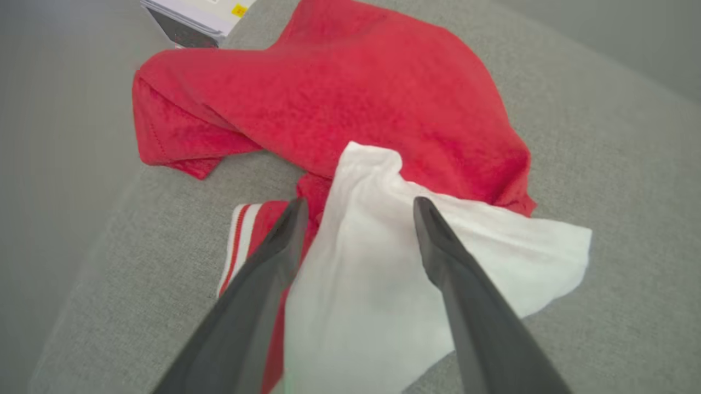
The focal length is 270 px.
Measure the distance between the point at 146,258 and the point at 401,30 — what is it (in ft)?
0.68

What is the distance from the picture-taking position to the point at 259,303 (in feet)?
0.22

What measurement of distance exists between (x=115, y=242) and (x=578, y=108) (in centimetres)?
33.9

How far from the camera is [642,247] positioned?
167mm

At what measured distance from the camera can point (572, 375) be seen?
149 mm

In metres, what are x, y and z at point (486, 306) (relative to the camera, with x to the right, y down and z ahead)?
(0.033, 0.028, 0.063)

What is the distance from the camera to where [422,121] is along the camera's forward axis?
0.472 ft

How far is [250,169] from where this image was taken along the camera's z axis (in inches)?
6.98

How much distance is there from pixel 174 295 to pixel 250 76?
0.14 meters

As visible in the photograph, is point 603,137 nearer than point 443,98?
No

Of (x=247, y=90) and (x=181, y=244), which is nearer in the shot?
(x=247, y=90)

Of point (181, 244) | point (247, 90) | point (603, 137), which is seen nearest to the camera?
point (247, 90)

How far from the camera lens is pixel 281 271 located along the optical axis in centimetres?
7.8

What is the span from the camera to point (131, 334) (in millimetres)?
154

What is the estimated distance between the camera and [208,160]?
0.17m

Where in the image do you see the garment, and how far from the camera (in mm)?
(384, 98), 142 mm

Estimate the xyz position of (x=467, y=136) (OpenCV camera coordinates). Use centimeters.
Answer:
(6.5, -2.9, 14.5)

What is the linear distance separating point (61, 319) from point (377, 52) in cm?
25.7
